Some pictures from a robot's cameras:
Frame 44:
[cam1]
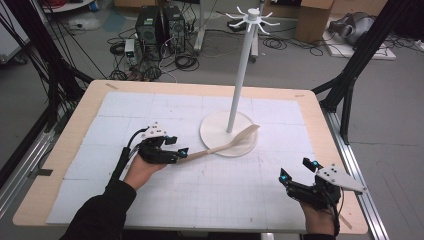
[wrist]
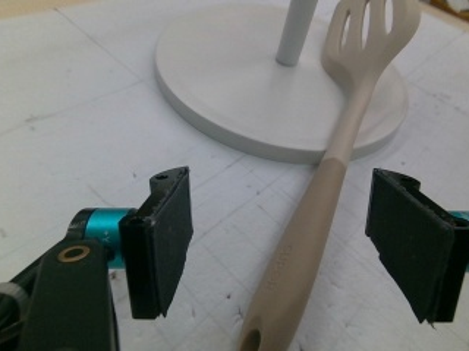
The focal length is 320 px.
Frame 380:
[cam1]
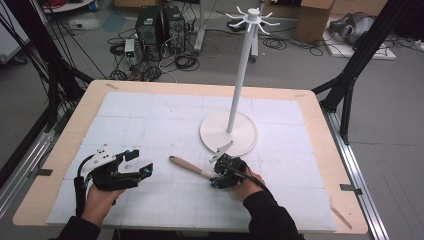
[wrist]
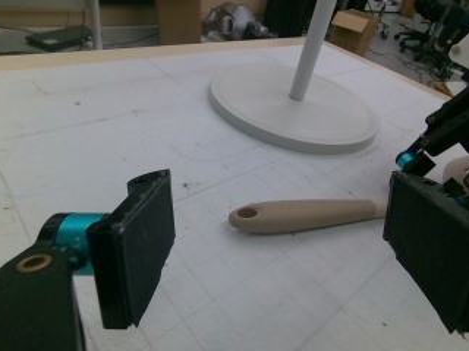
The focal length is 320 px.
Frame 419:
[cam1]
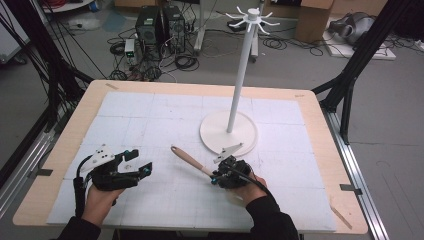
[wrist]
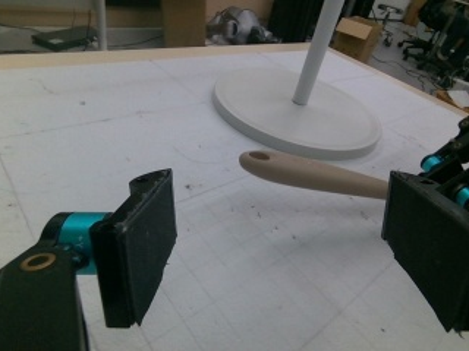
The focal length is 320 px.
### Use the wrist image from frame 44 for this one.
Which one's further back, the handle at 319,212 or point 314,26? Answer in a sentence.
The more distant is point 314,26.

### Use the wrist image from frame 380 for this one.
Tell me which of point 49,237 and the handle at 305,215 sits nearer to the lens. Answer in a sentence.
The closer one is point 49,237.

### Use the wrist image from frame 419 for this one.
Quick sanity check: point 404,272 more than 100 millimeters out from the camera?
yep

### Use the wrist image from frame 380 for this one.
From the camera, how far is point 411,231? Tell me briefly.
Depth: 88 millimeters.

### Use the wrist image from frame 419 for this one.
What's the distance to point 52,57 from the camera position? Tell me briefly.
Roughly 388 millimeters from the viewpoint.

